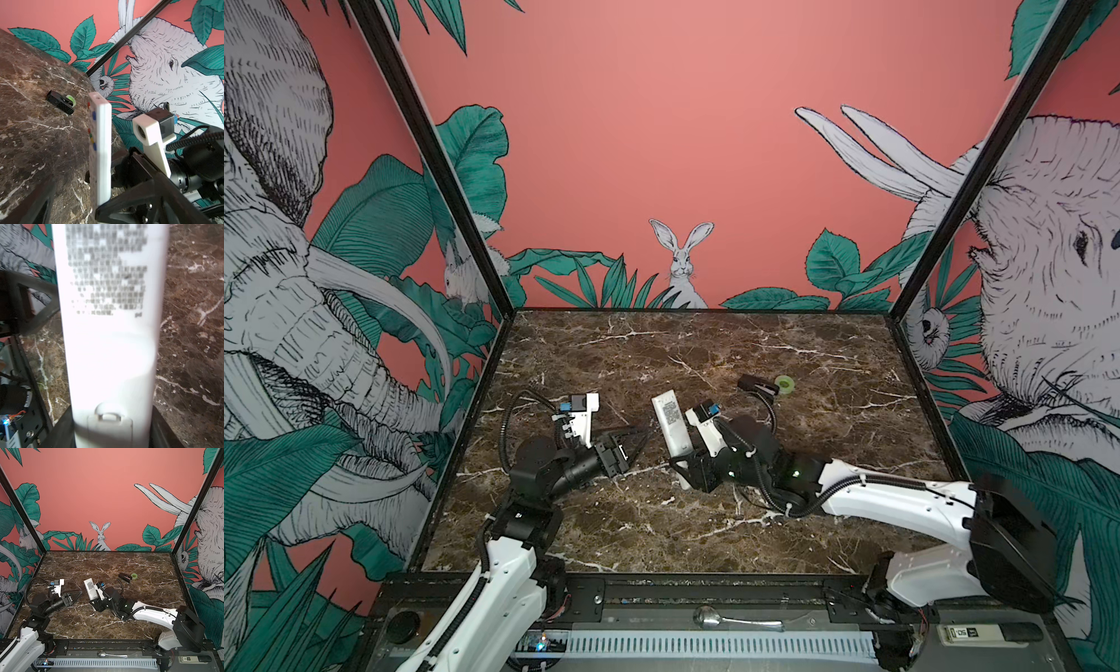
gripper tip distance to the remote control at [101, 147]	3.7 centimetres
